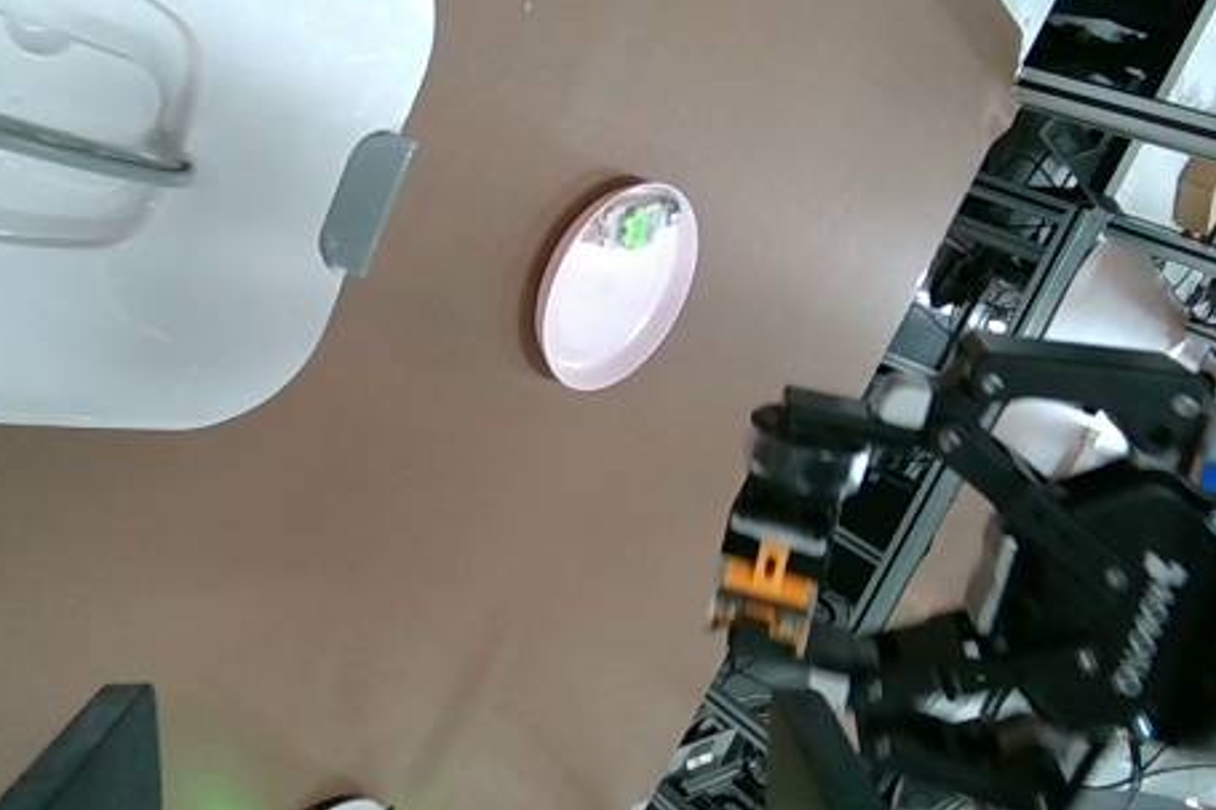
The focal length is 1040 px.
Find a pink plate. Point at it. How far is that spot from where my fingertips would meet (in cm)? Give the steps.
Where the fingertips would meet: at (462, 745), depth ~ 16.4 cm
Pink plate: at (616, 287), depth ~ 85.9 cm
Ahead = object depth - fingertip depth = 85.9 - 16.4 = 69.5 cm
Right of the fingertips ~ 8.4 cm
Down from the fingertips ~ -11.7 cm
Total distance = sqrt(ahead**2 + right**2 + down**2) = sqrt(69.5**2 + 8.4**2 + (-11.7)**2) = 71.0 cm
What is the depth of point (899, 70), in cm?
105.6
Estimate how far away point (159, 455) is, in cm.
62.2
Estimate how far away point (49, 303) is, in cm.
37.4
